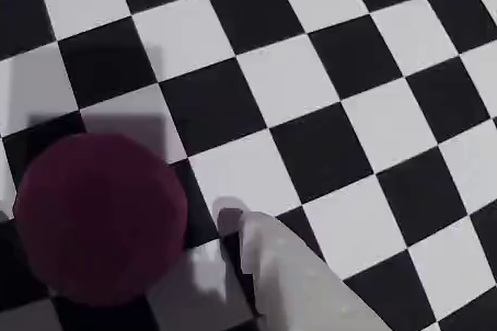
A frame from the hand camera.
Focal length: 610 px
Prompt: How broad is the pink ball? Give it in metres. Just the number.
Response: 0.032

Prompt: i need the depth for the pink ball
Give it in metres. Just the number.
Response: 0.107

